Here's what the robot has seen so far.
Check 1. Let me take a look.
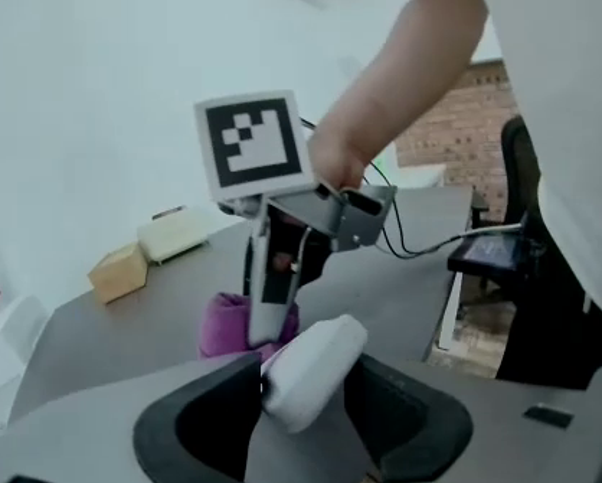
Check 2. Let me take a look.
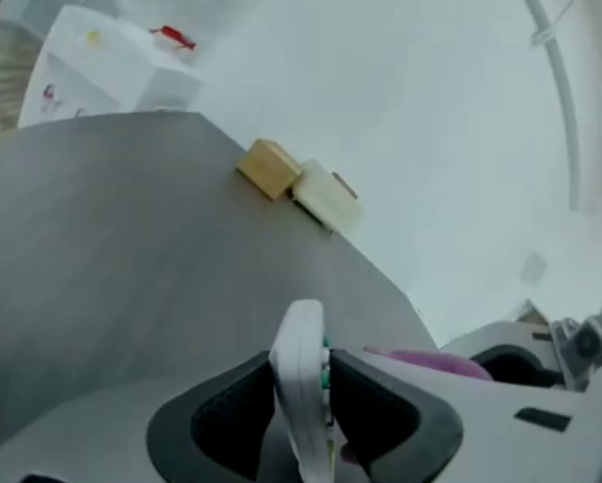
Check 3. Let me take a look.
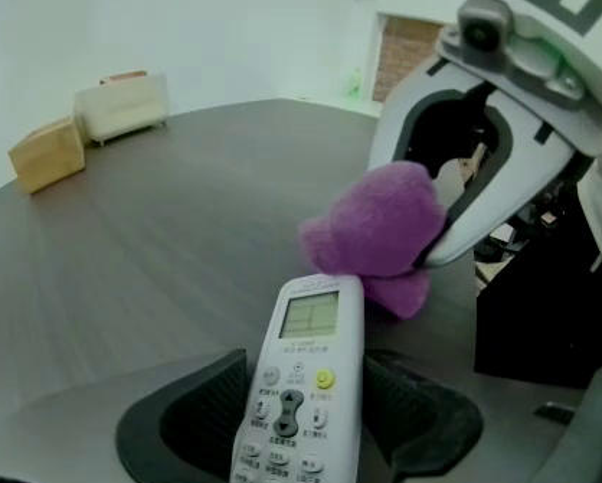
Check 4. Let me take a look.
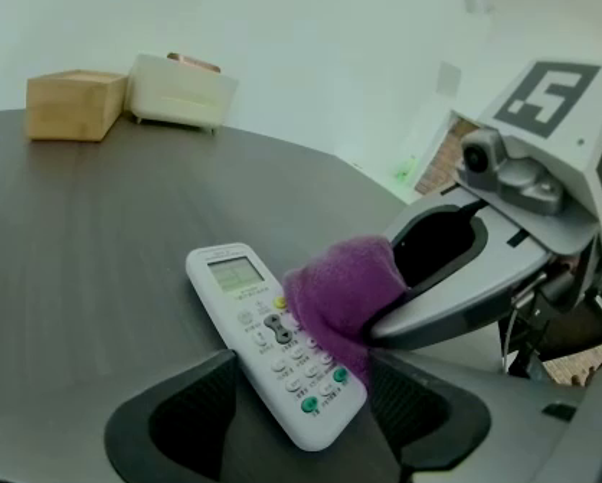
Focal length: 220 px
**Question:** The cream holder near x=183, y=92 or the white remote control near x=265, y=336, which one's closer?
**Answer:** white remote control

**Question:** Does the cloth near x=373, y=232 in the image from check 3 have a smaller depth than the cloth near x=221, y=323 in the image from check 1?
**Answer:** yes

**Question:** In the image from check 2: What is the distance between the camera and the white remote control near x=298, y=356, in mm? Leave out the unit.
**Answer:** 83

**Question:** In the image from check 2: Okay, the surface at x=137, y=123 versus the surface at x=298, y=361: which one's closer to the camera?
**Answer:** surface at x=298, y=361

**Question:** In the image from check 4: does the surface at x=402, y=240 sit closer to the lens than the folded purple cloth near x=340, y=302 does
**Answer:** no

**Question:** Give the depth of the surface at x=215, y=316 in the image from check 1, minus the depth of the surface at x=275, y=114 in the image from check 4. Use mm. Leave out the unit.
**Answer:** -480

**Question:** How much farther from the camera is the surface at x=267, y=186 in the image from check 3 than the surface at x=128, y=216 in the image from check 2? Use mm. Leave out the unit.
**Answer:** 91

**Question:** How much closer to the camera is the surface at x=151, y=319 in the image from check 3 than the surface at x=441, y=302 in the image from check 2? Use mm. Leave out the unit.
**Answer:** 1017

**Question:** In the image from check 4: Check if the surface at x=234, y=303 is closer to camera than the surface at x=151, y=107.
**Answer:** yes

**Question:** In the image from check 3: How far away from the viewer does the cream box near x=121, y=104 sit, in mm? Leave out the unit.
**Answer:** 339

